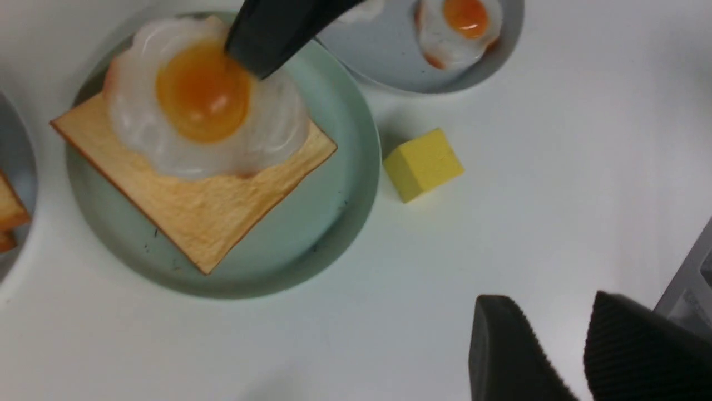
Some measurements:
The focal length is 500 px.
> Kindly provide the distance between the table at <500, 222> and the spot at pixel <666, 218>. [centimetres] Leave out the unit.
15.5
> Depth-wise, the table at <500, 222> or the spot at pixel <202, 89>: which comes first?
spot at pixel <202, 89>
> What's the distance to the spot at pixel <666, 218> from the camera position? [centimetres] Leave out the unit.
41.7
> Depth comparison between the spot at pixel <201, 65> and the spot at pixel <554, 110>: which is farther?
spot at pixel <554, 110>
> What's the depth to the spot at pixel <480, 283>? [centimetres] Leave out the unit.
35.7
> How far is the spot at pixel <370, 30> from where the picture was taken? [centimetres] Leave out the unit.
38.0
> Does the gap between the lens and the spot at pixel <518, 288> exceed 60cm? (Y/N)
N
